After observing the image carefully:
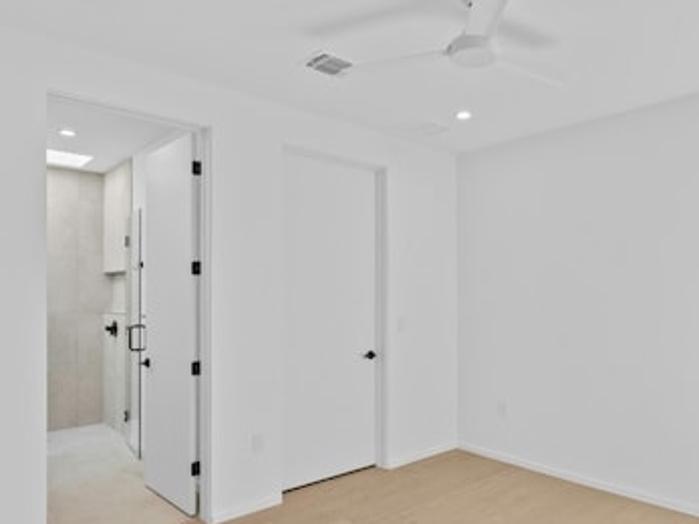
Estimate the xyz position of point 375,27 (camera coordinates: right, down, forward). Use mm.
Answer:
(141, -1066, 2627)

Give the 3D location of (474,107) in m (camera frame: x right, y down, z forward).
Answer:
(0.85, -1.01, 3.67)

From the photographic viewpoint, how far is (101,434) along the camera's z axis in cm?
547

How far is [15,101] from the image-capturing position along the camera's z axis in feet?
9.52

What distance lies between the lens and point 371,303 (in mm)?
4357

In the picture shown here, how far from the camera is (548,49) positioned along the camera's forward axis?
2.74 meters

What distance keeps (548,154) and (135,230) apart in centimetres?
335

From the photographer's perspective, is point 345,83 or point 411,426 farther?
point 411,426

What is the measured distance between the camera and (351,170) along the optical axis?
4261mm

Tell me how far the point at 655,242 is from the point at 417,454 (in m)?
2.44

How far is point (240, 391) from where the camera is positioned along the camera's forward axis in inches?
139

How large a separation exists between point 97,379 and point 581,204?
4.85 metres

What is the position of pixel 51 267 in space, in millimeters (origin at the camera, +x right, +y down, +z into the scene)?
(-2721, 71, 5712)

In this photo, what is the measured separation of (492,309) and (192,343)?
2.32 m

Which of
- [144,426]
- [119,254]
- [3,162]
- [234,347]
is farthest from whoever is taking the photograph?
[119,254]

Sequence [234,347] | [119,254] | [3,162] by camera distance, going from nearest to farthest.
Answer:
1. [3,162]
2. [234,347]
3. [119,254]

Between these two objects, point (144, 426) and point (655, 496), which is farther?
point (144, 426)

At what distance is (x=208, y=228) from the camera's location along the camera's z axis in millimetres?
3499

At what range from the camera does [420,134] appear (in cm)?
430

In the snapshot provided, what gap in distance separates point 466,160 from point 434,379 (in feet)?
6.25

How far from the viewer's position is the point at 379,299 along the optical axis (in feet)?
14.4

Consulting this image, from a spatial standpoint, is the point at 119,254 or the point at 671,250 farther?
the point at 119,254

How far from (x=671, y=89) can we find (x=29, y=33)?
342cm
